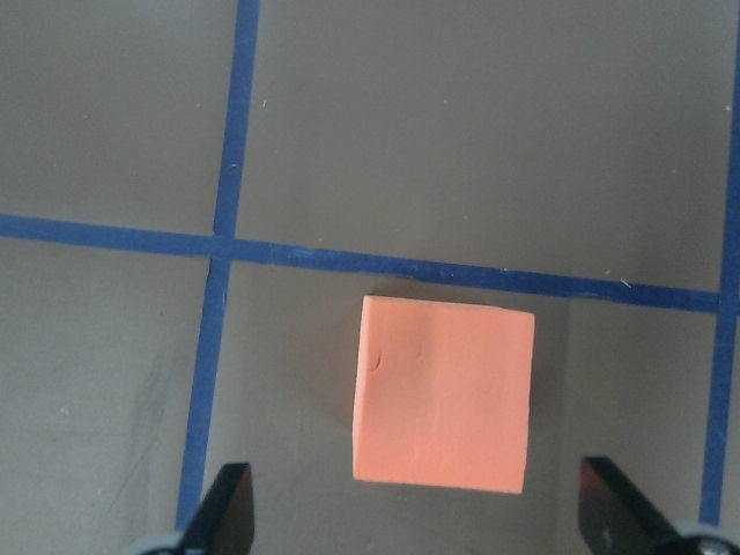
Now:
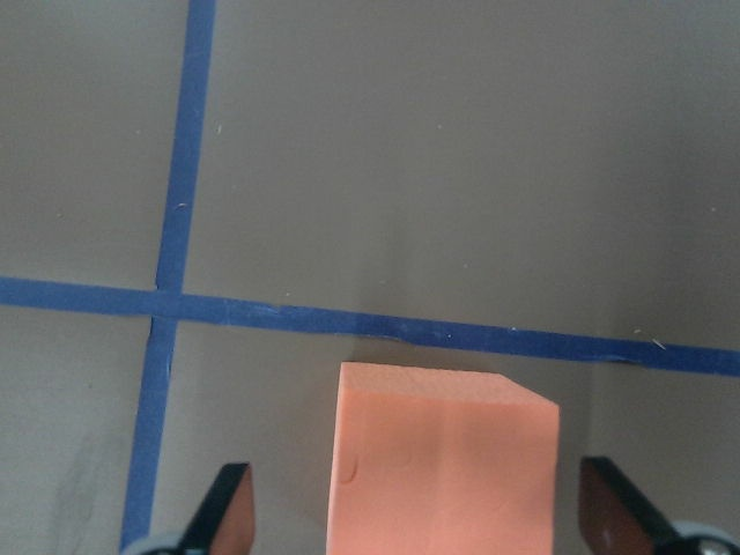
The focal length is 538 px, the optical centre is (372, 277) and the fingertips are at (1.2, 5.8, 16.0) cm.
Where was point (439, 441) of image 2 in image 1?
[442, 340]
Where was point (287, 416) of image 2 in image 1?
[320, 339]
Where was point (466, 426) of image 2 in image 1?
[462, 329]
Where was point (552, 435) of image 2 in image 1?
[528, 337]
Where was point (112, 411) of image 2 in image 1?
[179, 333]
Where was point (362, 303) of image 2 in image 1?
[381, 247]
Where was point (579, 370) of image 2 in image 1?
[559, 304]
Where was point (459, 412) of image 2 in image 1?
[457, 319]
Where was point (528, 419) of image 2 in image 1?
[509, 325]
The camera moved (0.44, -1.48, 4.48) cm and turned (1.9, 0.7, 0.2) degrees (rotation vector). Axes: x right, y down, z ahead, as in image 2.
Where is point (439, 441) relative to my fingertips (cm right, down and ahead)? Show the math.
Match in image 1: (442, 340)
Lens distortion: small
Corrected for the turn = (442, 340) rotated by (-1.9, -0.7, -0.2) degrees = (436, 358)
Parallax in y = 358 - 441 = -83 px
Pixels from centre = 358 - 277 = 81 px
Depth = (focal length * move down - pixels from centre * move ahead) / parallax = (538 * (-1.48) - 81 * 4.48) / (-83) = (-796.24 - 362.88) / (-83) = -1159.12 / (-83) = 14.0 cm
Right of the camera = (x - centre x) * depth / focal length = (439 - 372) * 14.0 / 538 = 1.7 cm
Down from the camera = (y - centre y) * depth / focal length = (441 - 277) * 14.0 / 538 = 4.3 cm
From the fingertips = (right, down, depth) - fingertips = (1.7, 4.3, 14.0) - (1.2, 5.8, 16.0) = (0.5, -1.5, -2.0) cm
Would closing now pinch that exact spot? maybe
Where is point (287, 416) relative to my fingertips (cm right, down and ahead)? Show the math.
Match in image 1: (320, 339)
Lens distortion: small
Corrected for the turn = (320, 339) rotated by (-1.9, -0.7, -0.2) degrees = (313, 357)
Parallax in y = 357 - 416 = -59 px
Pixels from centre = 357 - 277 = 80 px
Depth = (focal length * move down - pixels from centre * move ahead) / parallax = (538 * (-1.48) - 80 * 4.48) / (-59) = (-796.24 - 358.4) / (-59) = -1154.64 / (-59) = 19.6 cm
Right of the camera = (x - centre x) * depth / focal length = (287 - 372) * 19.6 / 538 = -3.1 cm
Down from the camera = (y - centre y) * depth / focal length = (416 - 277) * 19.6 / 538 = 5.1 cm
From the fingertips = (right, down, depth) - fingertips = (-3.1, 5.1, 19.6) - (1.2, 5.8, 16.0) = (-4.3, -0.7, 3.6) cm
Would closing now pinch that exact spot? no
